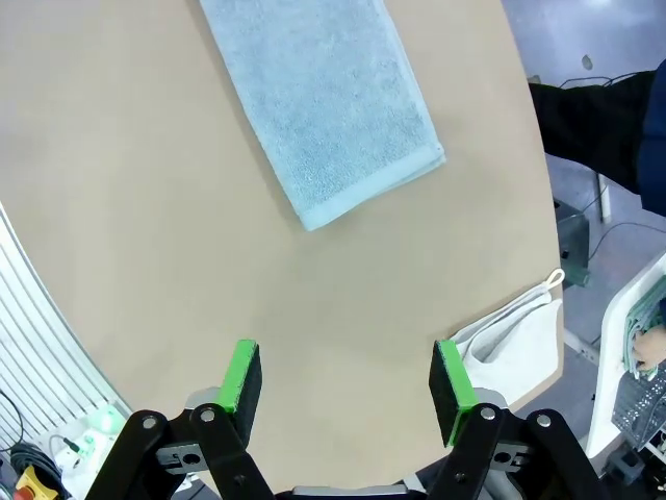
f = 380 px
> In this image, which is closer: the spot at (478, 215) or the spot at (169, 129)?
That's the spot at (169, 129).
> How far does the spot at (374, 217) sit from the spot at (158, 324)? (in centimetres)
Close to 25.2 cm.
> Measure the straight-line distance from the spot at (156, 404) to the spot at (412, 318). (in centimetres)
~32.4 cm
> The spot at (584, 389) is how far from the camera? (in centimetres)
I'd say 214.7 cm.
